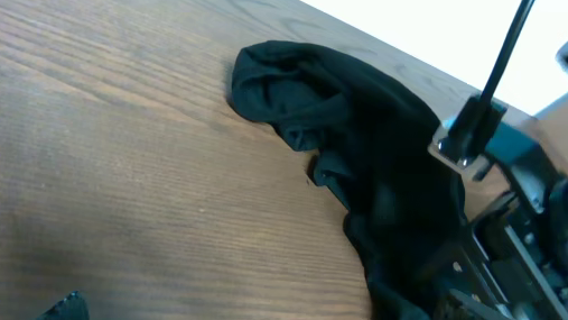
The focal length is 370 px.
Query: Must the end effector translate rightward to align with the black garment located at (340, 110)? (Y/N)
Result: Y
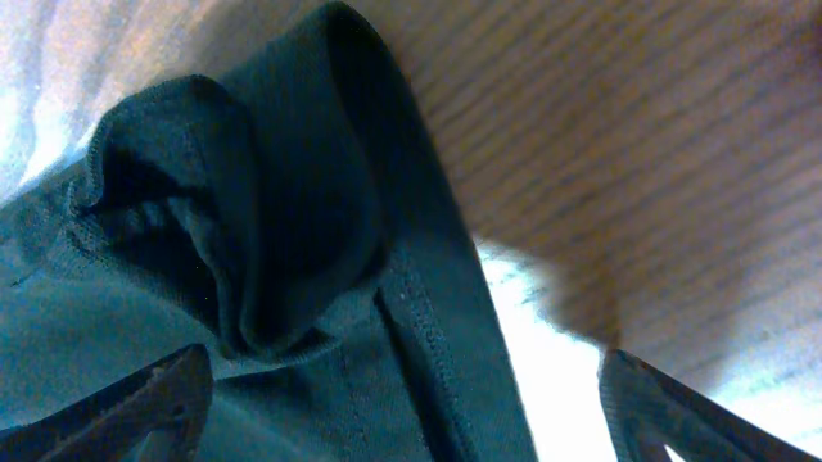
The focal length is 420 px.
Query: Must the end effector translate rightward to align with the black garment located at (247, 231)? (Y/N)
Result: N
